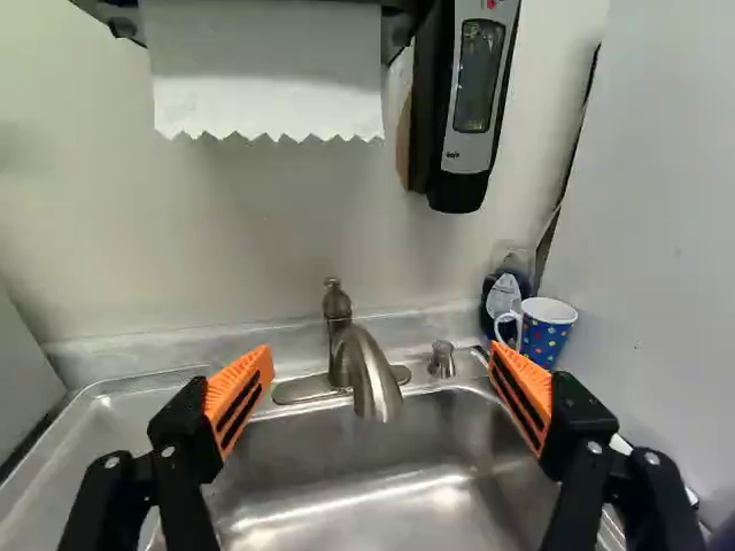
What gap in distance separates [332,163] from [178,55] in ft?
0.813

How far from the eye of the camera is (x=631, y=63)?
1.185 ft

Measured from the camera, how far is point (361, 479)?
52.6 cm

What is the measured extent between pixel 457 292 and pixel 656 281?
322 mm

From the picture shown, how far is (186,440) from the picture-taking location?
0.106 m

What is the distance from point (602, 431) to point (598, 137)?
1.623 ft

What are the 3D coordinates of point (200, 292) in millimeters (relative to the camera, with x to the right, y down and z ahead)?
(-323, 12, 495)

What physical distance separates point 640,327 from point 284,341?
58.3 centimetres

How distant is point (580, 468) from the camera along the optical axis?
9.5 centimetres

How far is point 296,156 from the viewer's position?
433 mm

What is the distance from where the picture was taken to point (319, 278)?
1.751 feet

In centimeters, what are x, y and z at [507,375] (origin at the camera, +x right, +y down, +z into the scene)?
(7.2, 5.1, 15.4)

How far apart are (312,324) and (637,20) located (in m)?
0.678

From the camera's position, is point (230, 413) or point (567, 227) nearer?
point (230, 413)

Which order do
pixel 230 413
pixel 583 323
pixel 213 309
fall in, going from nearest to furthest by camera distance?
1. pixel 230 413
2. pixel 583 323
3. pixel 213 309

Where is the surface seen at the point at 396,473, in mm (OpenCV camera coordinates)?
(36, 370, 538)

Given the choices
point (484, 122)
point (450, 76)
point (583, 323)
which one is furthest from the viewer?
point (583, 323)

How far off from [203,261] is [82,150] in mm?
211

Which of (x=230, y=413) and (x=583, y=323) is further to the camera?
(x=583, y=323)

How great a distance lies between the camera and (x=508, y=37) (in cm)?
33.7

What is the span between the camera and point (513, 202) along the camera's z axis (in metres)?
0.540

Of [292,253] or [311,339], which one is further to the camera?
[311,339]

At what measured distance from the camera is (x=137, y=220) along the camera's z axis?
1.382 ft
